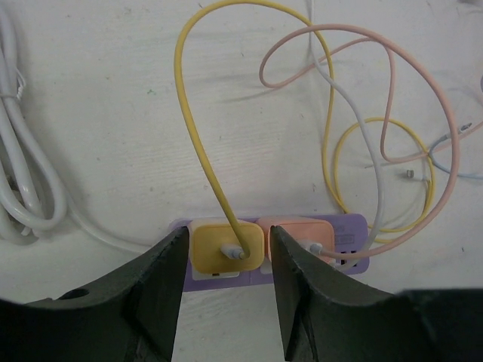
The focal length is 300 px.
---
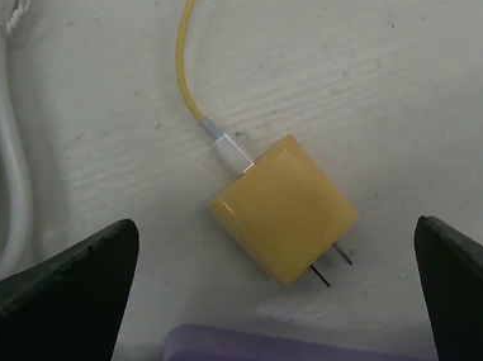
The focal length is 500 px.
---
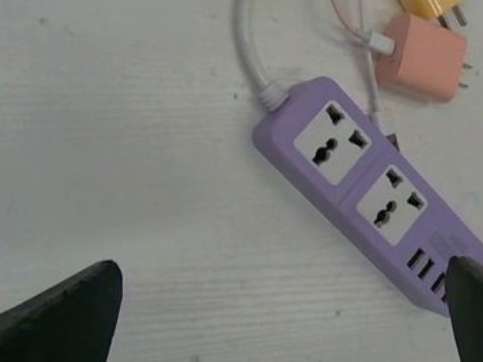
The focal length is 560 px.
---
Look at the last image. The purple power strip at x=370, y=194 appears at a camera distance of 297 mm.
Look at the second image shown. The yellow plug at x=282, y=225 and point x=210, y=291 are 47 mm apart.
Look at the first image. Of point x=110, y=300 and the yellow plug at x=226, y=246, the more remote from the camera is the yellow plug at x=226, y=246.
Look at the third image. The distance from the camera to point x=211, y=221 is 307 mm.
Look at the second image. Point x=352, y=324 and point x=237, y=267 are 56 mm apart.
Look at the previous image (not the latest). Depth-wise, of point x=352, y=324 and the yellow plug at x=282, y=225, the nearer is the yellow plug at x=282, y=225.
